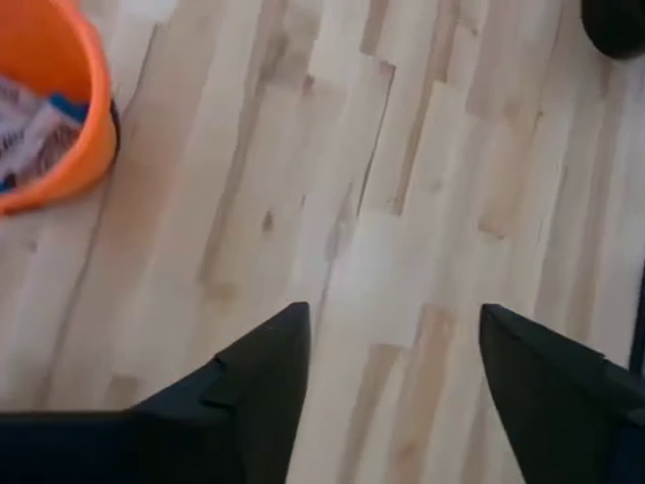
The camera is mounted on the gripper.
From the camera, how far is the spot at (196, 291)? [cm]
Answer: 40.5
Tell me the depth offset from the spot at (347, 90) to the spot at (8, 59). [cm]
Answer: -9.6
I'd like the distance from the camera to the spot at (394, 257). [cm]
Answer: 44.0
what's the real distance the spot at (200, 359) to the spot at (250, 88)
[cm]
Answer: 25.9
